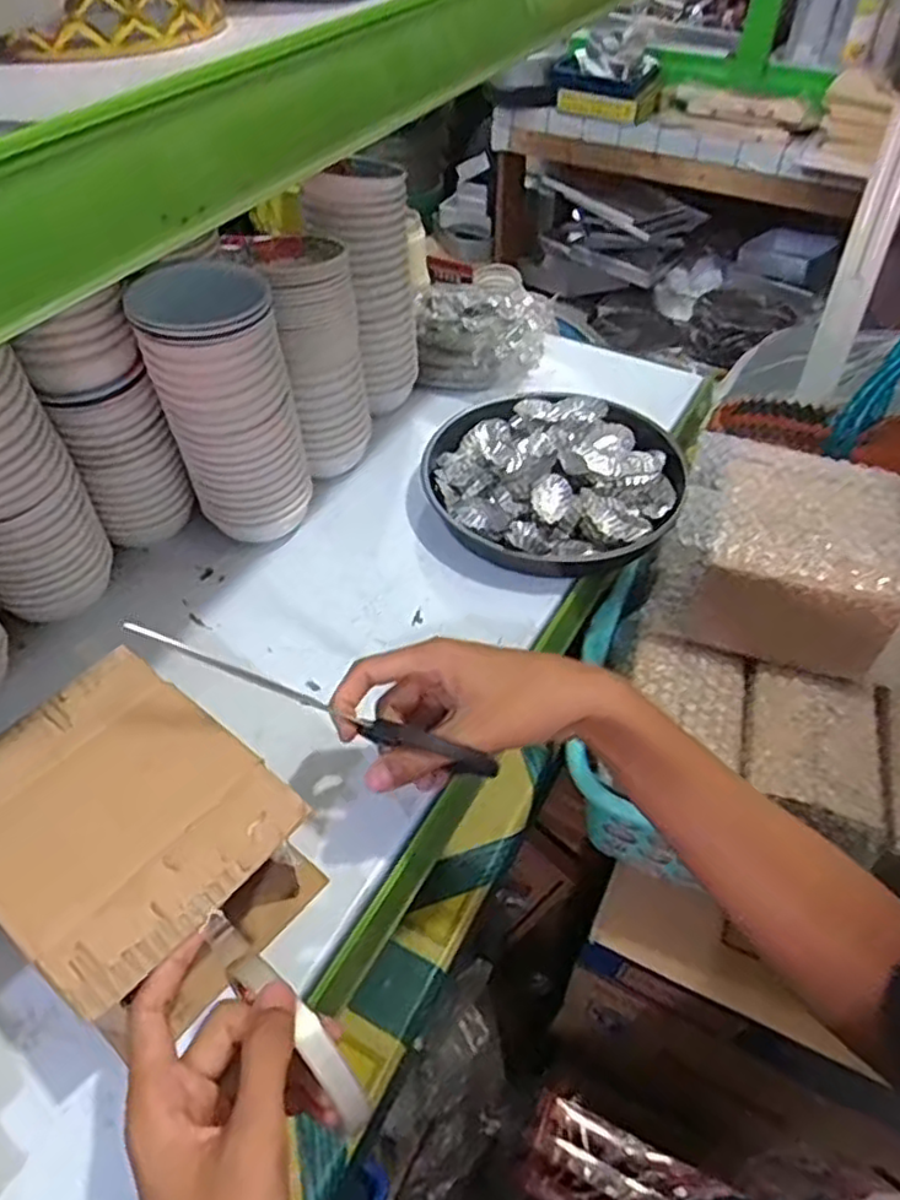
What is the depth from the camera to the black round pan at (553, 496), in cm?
63.6
